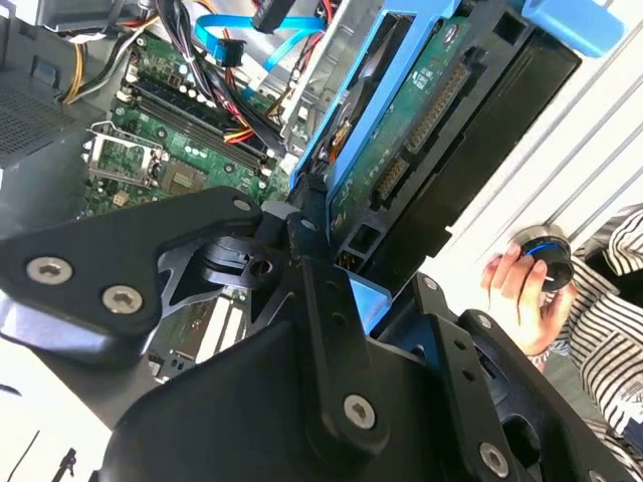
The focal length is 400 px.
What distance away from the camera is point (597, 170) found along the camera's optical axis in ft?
1.42

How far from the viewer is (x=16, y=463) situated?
1.25 m

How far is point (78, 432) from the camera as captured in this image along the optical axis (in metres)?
0.06

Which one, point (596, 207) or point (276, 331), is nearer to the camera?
point (276, 331)

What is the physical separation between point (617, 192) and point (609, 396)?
16.78 inches

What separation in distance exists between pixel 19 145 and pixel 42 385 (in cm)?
31.9

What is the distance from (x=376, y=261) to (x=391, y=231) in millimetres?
12

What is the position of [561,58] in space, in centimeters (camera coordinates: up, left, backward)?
(4.2, -5.7, -9.2)

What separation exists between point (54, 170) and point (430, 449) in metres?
0.39

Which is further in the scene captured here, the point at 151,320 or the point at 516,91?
the point at 516,91

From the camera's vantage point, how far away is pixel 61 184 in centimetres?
38.2

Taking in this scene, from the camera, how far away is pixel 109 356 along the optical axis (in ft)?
0.20

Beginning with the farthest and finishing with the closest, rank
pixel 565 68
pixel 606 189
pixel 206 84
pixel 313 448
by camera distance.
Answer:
pixel 606 189 > pixel 206 84 > pixel 565 68 > pixel 313 448

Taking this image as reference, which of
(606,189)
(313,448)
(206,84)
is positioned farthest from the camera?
(606,189)

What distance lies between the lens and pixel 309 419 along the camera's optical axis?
63 mm

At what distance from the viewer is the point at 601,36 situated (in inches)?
3.42

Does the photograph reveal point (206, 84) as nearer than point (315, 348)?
No

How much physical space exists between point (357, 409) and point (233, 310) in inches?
18.22

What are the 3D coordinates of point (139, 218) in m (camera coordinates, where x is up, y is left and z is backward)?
(0.004, 0.038, -0.085)

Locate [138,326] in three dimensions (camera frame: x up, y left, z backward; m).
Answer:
(-0.014, 0.029, -0.063)

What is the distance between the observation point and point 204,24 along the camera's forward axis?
0.810 ft

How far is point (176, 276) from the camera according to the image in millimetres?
95

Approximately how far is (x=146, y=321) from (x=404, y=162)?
0.259ft
